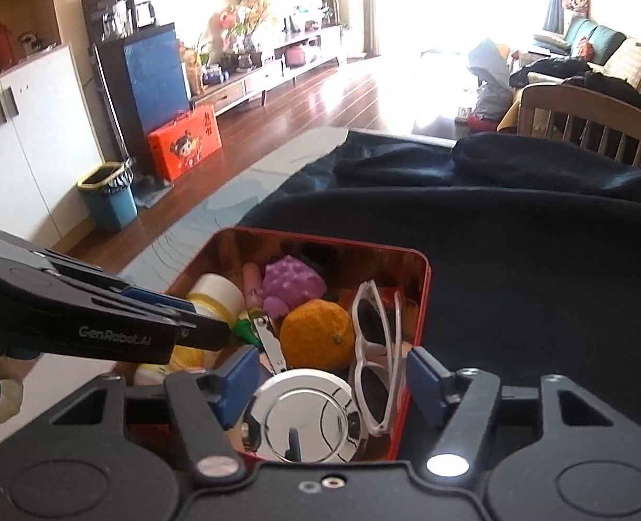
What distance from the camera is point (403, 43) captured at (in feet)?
13.25

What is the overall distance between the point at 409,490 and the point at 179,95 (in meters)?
2.50

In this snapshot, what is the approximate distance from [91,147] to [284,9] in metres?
2.40

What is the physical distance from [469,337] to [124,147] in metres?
2.13

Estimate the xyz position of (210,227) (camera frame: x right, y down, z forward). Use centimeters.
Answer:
(-13.1, -4.0, 45.5)

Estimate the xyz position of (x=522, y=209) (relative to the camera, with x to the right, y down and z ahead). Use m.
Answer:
(0.207, -0.054, 0.363)

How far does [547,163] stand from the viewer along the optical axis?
434mm

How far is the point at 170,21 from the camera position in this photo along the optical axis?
6.811ft

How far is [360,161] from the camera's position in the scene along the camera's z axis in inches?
19.53

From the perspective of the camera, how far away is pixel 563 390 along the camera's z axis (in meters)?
0.08

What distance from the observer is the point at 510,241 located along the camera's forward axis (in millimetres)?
368

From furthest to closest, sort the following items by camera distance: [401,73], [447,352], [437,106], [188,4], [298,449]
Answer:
1. [401,73]
2. [437,106]
3. [188,4]
4. [447,352]
5. [298,449]

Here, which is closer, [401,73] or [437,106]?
[437,106]

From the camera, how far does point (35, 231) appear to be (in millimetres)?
1545

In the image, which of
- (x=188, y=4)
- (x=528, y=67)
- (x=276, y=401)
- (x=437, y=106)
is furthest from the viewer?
(x=437, y=106)

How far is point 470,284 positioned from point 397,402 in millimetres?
177

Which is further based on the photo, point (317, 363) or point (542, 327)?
point (542, 327)

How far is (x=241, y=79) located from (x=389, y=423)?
9.602 feet

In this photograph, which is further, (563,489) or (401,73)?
(401,73)

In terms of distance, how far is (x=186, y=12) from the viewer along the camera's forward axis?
2315 millimetres

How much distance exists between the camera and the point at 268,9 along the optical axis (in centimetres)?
294.7

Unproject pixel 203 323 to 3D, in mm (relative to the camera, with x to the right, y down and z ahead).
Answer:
(-65, 35, 209)

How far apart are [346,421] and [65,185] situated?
2.00 m
